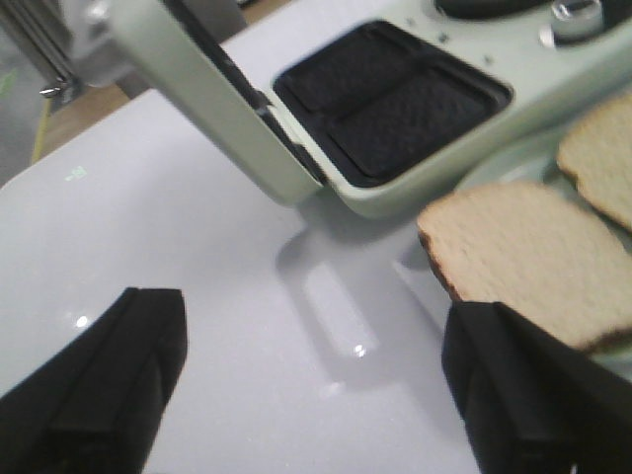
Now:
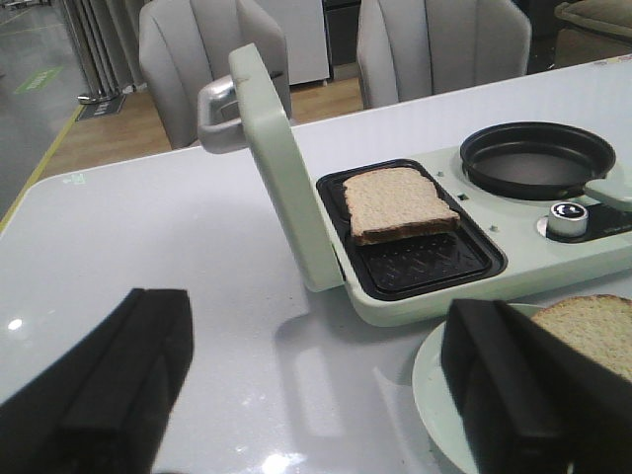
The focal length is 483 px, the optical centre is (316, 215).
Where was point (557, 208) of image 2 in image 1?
[560, 9]
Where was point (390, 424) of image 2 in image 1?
[426, 321]
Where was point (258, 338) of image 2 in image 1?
[259, 274]
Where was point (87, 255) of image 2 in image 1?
[65, 245]
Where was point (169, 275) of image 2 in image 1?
[151, 237]
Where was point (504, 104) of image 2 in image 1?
out of view
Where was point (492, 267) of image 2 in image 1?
[496, 103]
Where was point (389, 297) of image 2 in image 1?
[383, 181]
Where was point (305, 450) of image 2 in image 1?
[340, 379]
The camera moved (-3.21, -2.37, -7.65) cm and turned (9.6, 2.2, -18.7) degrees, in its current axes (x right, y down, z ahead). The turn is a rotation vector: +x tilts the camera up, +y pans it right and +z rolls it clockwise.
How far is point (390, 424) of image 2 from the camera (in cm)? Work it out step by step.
In image 1: (426, 321)
Lens distortion: small
Without the rotation = (426, 321) rotated by (-9.6, -2.2, 18.7) degrees = (358, 436)
Disparity in x = 358 - 390 = -32 px
Pixels from centre = 358 - 316 = 42 px
Depth = (focal length * move right - pixels from centre * move ahead) / disparity = (483 * (-3.21) - 42 * (-7.65)) / (-32) = (-1550.43 - (-321.3)) / (-32) = -1229.13 / (-32) = 38.4 cm
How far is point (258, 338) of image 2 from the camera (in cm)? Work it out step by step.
In image 1: (259, 274)
Lens distortion: small
Without the rotation = (259, 274) rotated by (-9.6, -2.2, 18.7) degrees = (208, 332)
Disparity in x = 208 - 258 = -50 px
Pixels from centre = 208 - 316 = -108 px
Depth = (focal length * move right - pixels from centre * move ahead) / disparity = (483 * (-3.21) - (-108) * (-7.65)) / (-50) = (-1550.43 - 826.2) / (-50) = -2376.63 / (-50) = 47.5 cm
